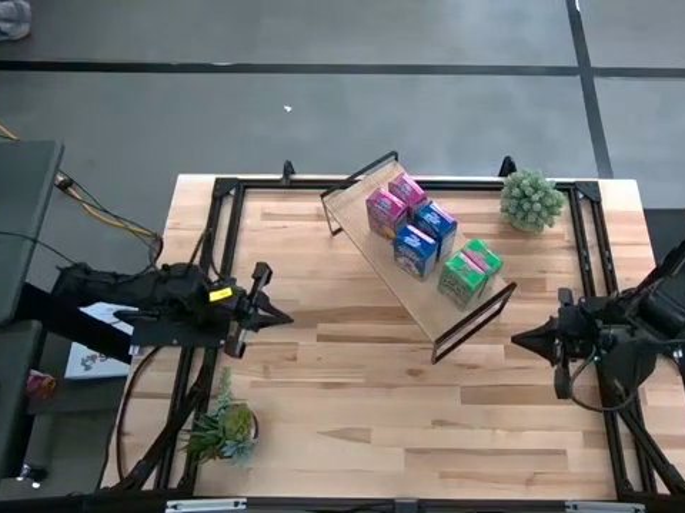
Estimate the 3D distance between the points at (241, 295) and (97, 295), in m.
0.33
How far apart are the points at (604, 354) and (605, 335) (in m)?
0.03
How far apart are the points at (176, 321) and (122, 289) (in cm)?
11.7
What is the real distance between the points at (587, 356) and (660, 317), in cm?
12.1
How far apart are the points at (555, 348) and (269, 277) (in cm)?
55.2
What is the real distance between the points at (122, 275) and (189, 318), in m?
0.15
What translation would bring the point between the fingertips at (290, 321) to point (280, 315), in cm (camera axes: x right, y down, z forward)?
-1.7, -1.1, -0.5
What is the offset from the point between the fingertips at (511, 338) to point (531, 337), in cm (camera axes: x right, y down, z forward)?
3.0, -0.5, -1.5
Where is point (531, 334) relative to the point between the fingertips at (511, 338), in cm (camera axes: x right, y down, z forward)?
2.8, -1.1, -2.1
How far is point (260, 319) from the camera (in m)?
0.84
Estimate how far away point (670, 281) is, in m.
0.68
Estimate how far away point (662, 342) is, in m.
0.65
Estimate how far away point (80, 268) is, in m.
0.88
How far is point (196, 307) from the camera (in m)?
0.84
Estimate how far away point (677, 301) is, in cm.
66.4
